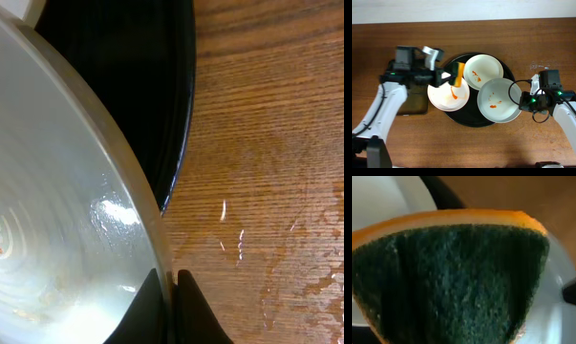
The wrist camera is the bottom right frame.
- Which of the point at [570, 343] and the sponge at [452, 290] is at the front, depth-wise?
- The sponge at [452, 290]
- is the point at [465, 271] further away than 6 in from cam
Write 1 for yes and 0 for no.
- 0
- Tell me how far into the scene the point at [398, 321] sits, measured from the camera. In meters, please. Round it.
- 0.09 m
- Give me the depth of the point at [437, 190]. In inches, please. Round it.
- 15 in
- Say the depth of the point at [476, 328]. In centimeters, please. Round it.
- 9 cm
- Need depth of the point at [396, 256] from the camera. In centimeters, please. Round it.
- 9 cm
